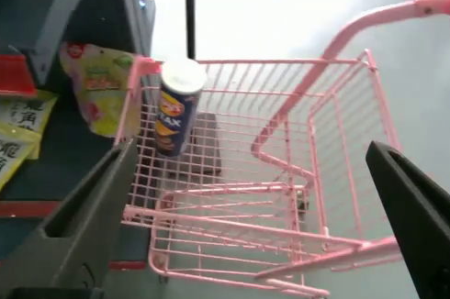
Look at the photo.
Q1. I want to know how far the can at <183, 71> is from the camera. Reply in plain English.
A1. Its depth is about 17.6 inches.

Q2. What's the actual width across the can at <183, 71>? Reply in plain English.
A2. Something like 2.4 inches.

